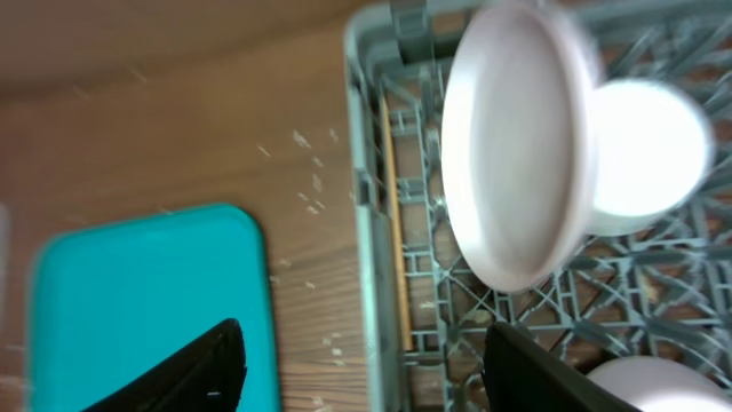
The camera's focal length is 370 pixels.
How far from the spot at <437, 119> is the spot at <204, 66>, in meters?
0.294 m

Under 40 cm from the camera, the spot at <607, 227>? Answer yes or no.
yes

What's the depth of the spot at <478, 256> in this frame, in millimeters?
265 mm

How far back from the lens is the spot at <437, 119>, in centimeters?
36.7 cm

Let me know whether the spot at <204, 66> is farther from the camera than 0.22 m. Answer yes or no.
yes

